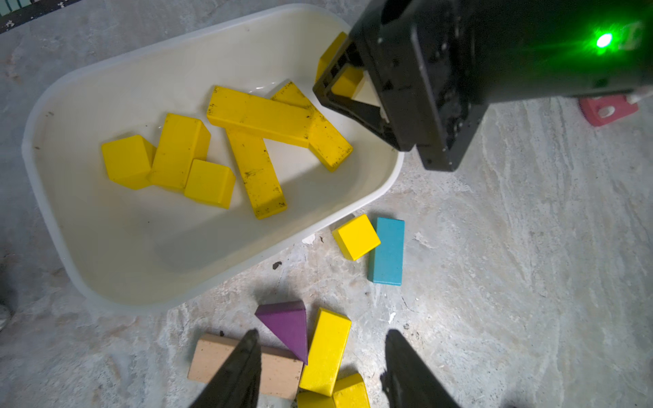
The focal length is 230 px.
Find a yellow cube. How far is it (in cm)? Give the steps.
Pixel: (356, 237)
Opposite edges: (347, 222), (365, 253)
Size in the image = sqrt((365 - 347)**2 + (253 - 222)**2) = 36 px
True size ~ 3.1 cm
Depth = focal length * true size / size in the image = 230 * 3.1 / 36 = 19.8 cm
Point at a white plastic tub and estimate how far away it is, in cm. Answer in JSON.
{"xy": [141, 247], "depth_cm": 19.7}
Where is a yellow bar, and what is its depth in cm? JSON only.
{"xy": [327, 349], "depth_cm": 20.1}
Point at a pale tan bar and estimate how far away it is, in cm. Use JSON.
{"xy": [211, 356], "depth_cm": 18.8}
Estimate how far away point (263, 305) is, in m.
0.207
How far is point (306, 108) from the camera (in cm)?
22.8
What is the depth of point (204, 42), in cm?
17.2
